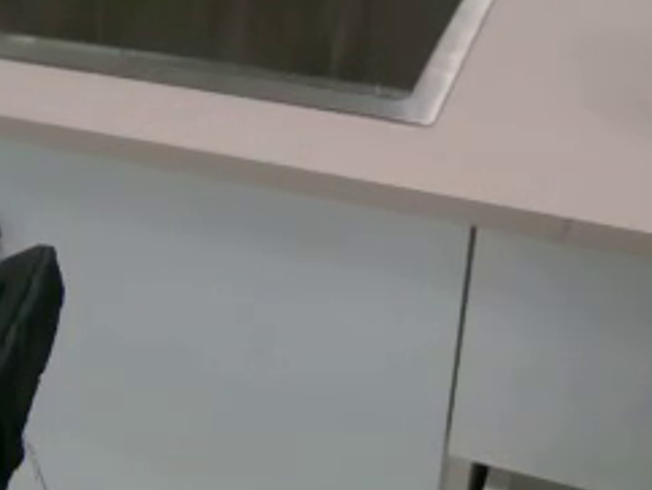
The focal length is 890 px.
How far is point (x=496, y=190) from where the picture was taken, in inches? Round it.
Estimated at 19 in.
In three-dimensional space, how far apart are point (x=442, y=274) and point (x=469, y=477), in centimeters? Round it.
roughly 20 cm
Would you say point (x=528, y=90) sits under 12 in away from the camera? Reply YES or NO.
NO
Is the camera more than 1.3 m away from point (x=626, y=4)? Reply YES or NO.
NO
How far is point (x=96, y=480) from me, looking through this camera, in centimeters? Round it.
Roughly 79 cm from the viewpoint.
